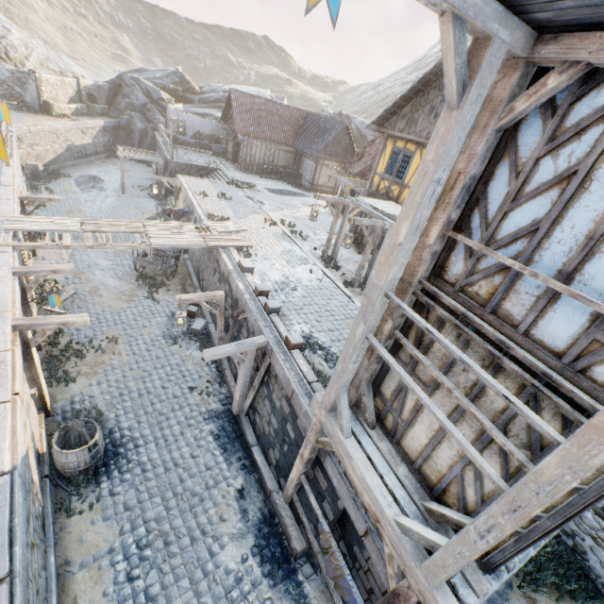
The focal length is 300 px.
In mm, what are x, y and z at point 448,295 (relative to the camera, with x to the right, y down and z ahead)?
(2164, -90, 4453)

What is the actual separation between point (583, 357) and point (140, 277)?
1664 centimetres

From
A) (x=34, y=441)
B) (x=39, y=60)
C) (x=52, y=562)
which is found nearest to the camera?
(x=52, y=562)

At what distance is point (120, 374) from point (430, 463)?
10.1 m

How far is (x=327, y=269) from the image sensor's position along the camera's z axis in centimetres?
1387

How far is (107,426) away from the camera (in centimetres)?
888

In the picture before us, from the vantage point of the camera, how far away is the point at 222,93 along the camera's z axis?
4134 cm

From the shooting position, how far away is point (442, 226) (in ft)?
13.6

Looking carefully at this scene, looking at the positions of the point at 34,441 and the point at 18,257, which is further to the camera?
the point at 18,257

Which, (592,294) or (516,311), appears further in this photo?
(516,311)

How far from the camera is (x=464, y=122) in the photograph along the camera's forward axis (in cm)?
329

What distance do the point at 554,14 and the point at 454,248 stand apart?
2465mm

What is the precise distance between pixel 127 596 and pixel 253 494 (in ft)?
10.1

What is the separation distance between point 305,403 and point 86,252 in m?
15.7

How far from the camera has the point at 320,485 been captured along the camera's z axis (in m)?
6.72

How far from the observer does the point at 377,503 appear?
15.2 ft

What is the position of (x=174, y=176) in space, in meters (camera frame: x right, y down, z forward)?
(-10.72, -10.57, 25.33)

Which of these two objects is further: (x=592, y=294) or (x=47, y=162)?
(x=47, y=162)

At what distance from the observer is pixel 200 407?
1016 cm

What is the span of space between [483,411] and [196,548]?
269 inches

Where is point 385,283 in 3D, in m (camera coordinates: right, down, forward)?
(1.19, -0.26, 4.29)

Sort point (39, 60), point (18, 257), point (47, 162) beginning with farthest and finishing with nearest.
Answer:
point (39, 60)
point (47, 162)
point (18, 257)

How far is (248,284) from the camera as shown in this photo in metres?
11.0
